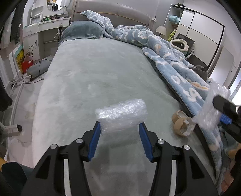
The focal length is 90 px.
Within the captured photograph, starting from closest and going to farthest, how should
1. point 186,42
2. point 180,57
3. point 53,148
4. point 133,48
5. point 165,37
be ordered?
1. point 53,148
2. point 133,48
3. point 180,57
4. point 186,42
5. point 165,37

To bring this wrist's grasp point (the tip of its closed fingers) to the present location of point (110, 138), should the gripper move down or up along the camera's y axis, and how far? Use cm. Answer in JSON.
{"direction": "down", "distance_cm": 2.8}

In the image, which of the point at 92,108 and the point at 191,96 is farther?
the point at 191,96

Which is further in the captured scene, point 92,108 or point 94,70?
point 94,70

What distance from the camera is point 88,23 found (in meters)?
0.619

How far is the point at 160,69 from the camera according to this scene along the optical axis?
32.9 centimetres

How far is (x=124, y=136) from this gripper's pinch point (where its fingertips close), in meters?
0.034

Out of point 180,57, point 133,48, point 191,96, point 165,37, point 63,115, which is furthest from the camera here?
point 165,37

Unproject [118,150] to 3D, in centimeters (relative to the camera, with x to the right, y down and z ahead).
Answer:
(-0.3, 7.9, 13.0)

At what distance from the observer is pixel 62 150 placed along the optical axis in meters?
0.062

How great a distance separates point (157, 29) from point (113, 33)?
1647 millimetres

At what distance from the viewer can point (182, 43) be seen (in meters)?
1.248

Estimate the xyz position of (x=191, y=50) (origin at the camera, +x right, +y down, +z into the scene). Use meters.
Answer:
(1.455, -1.010, 1.260)

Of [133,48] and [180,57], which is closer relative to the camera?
[133,48]

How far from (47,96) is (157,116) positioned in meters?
0.266

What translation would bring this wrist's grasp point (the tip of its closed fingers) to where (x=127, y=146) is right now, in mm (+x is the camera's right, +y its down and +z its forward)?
(13, 41, 7)

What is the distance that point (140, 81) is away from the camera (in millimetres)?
285

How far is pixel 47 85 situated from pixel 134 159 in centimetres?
27.5

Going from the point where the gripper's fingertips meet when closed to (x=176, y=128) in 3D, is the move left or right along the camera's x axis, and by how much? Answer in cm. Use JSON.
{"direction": "right", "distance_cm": 12.3}

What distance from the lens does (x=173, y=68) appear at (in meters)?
0.351

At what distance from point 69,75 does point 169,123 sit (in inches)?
11.55

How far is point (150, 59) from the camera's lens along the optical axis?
1.568ft

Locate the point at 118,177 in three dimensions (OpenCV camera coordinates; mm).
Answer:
(-2, 111, 99)

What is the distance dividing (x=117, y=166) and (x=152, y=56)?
1.579ft

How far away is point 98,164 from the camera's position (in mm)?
108

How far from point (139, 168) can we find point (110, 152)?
0.053 metres

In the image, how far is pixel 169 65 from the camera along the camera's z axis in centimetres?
34.1
